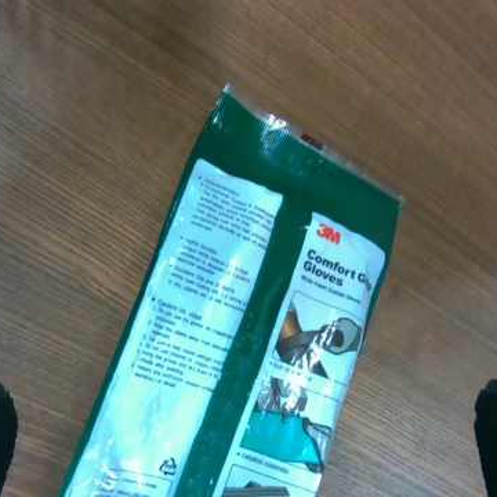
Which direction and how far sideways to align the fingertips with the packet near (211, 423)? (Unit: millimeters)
17 mm left
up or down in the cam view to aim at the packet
down
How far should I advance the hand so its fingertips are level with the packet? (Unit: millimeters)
~90 mm
